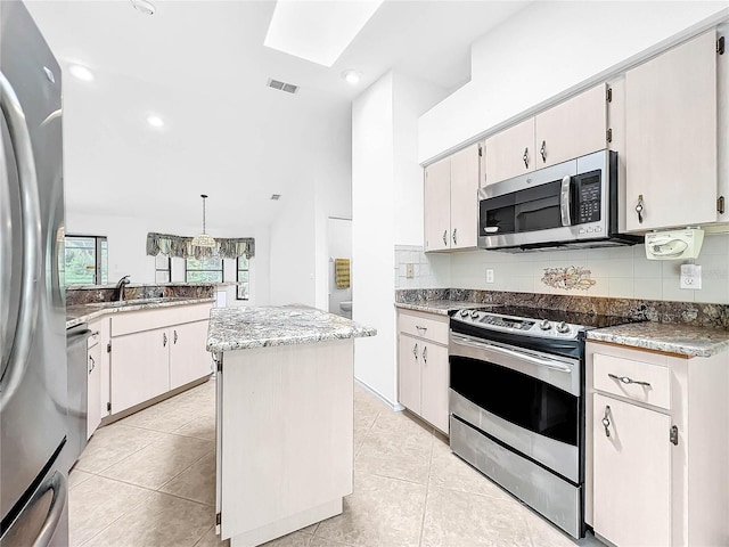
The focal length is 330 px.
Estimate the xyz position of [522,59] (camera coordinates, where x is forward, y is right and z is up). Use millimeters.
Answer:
(2014, 952, 1289)

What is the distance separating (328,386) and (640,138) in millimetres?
1768

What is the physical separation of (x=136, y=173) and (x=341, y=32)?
14.8 ft

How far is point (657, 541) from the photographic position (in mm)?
1195

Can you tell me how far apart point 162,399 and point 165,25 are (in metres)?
2.93

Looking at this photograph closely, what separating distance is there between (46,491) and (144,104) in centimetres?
453

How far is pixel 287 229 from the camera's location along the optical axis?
21.4 ft

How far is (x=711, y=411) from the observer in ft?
3.98

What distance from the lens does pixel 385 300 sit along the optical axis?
2814 millimetres

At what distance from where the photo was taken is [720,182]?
50.4 inches

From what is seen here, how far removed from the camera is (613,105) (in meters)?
1.60

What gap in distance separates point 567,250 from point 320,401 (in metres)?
1.76

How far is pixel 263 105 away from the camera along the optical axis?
3881 mm

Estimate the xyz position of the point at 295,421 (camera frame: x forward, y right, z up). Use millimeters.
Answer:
(1387, -287, -613)

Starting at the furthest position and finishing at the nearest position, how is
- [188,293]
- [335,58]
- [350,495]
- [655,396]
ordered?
[188,293] → [335,58] → [350,495] → [655,396]

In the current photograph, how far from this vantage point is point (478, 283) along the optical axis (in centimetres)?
276

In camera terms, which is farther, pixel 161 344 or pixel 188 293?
pixel 188 293

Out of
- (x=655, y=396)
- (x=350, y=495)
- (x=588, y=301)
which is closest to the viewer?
(x=655, y=396)

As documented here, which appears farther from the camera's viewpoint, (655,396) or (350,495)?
(350,495)

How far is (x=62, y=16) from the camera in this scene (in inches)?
96.4

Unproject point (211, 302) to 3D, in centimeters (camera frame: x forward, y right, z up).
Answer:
(335, -154, -29)

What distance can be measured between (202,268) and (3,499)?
27.6 ft

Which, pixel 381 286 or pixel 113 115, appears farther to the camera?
pixel 113 115
